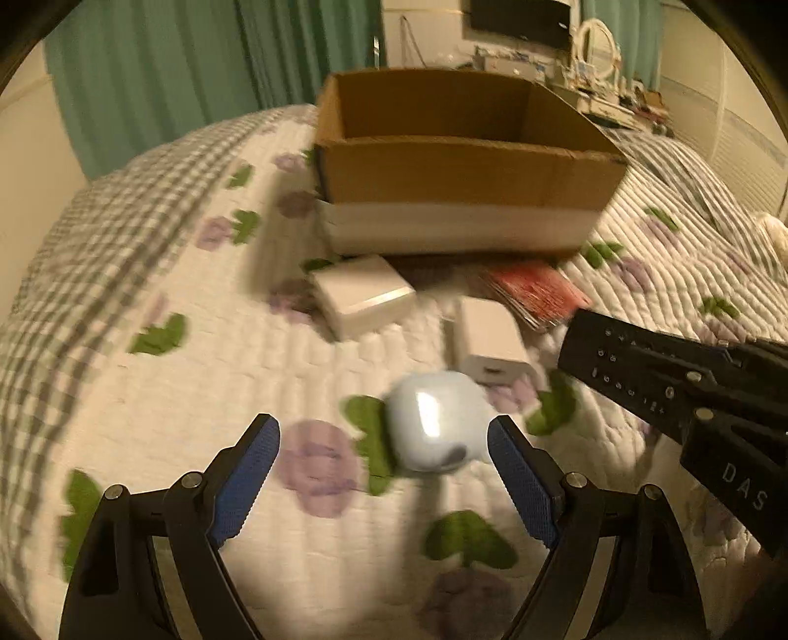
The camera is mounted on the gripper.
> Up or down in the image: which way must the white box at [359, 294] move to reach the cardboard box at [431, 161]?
up
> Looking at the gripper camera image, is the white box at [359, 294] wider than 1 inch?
yes
